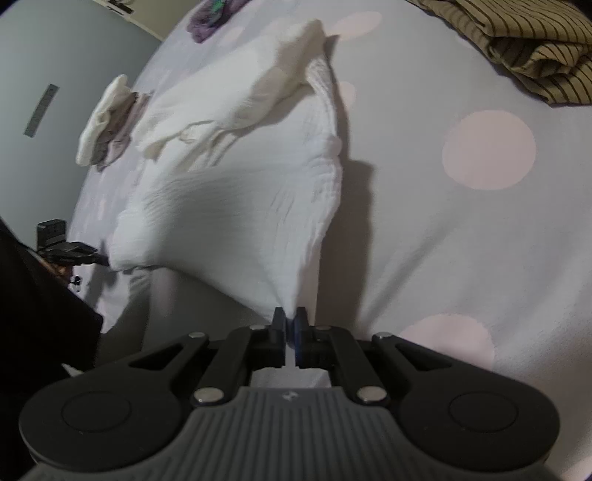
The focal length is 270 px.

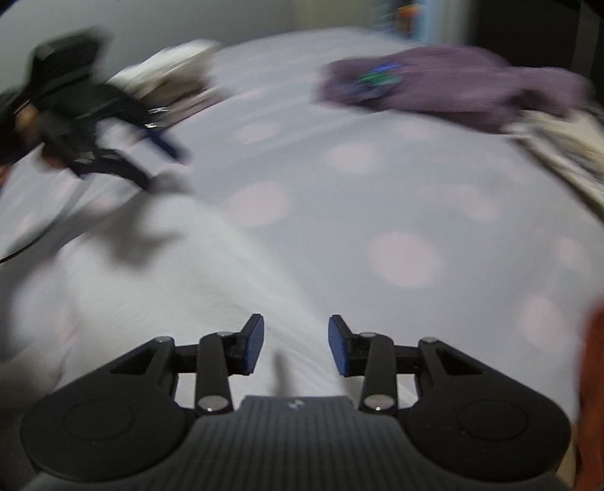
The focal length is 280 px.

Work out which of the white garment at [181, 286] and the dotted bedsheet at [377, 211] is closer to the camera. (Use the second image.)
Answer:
The white garment.
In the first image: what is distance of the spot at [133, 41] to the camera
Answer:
Around 1.508 m.
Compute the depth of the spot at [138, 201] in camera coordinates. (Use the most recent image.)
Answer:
Around 0.363 m.
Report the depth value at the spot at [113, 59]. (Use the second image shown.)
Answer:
Around 1.074 m.
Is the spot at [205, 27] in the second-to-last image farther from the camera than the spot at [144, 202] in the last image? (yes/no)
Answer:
Yes.
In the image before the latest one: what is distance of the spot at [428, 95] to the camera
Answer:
Around 0.190 m.
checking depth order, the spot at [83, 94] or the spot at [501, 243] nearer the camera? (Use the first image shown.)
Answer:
The spot at [501, 243].
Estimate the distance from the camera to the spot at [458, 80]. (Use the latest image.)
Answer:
Around 0.414 m.
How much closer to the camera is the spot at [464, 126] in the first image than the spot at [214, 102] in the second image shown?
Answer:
0.383 m.
